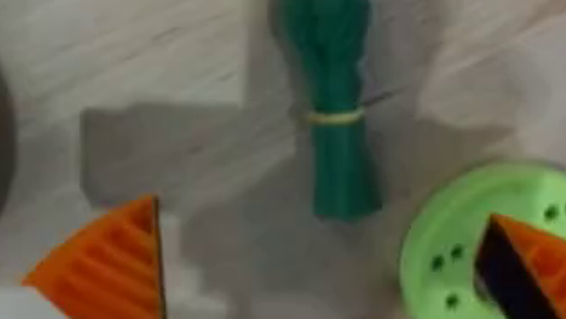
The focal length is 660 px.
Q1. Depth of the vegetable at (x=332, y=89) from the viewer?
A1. 26.0 centimetres.

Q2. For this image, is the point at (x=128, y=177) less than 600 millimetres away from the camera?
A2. Yes.

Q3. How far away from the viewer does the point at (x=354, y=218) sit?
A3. 29.6 centimetres.

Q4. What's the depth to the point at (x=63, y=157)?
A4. 27.1 centimetres.

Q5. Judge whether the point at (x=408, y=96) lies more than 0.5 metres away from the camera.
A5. No.

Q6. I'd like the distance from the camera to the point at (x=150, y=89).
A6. 27.1 centimetres.

